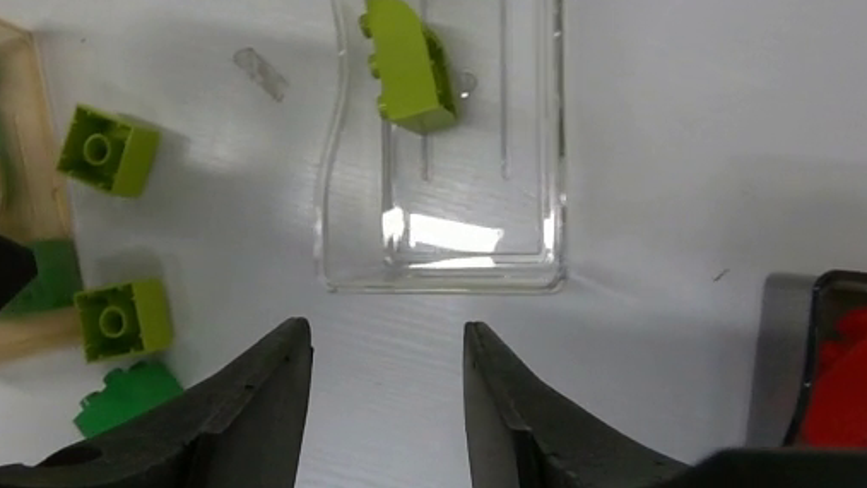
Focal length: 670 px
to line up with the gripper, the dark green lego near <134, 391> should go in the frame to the right.
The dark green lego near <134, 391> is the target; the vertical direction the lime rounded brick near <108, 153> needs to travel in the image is down.
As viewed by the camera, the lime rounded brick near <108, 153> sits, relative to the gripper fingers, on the left.
